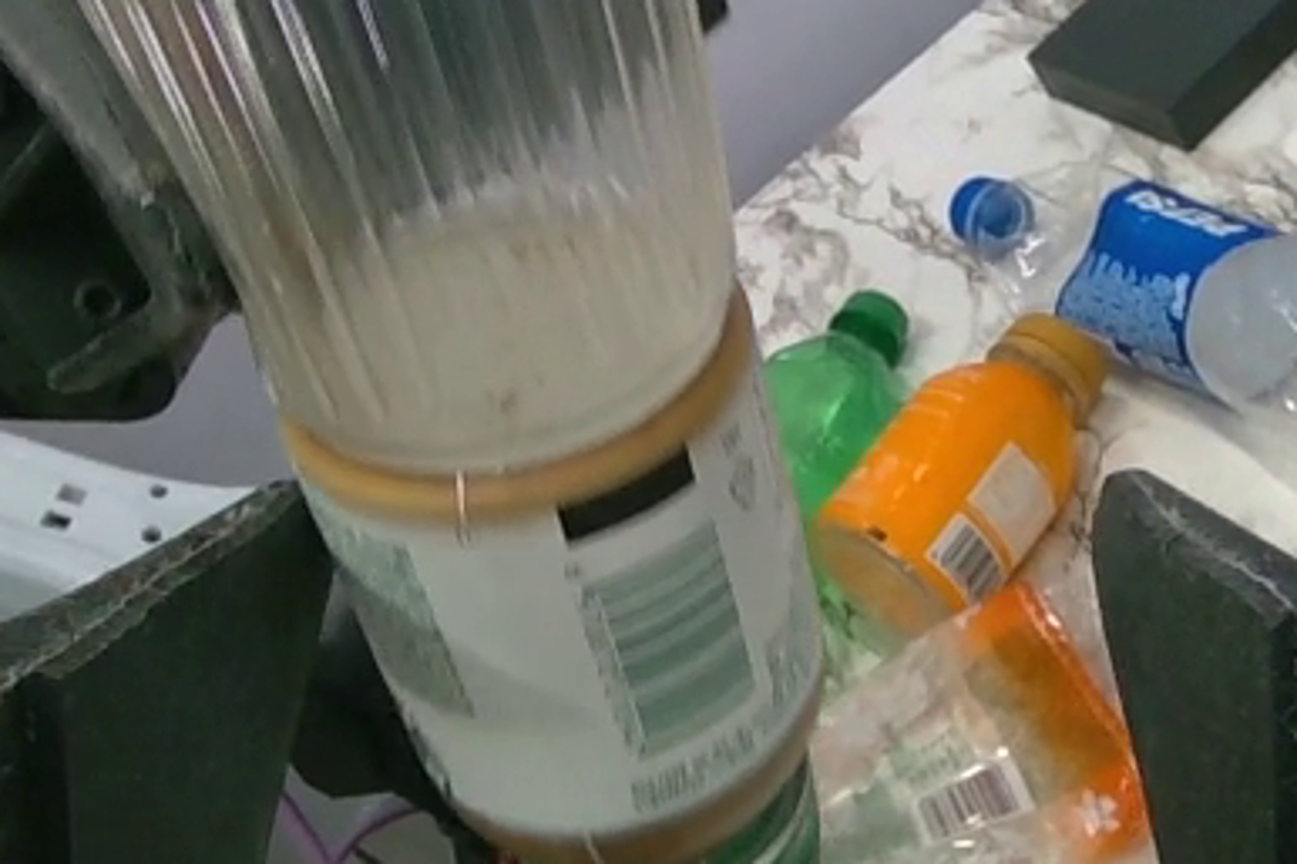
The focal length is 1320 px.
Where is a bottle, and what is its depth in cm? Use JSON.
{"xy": [959, 492], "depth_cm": 42.2}
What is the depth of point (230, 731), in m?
0.12
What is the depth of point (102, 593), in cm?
10.8
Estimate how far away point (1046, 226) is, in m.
0.56
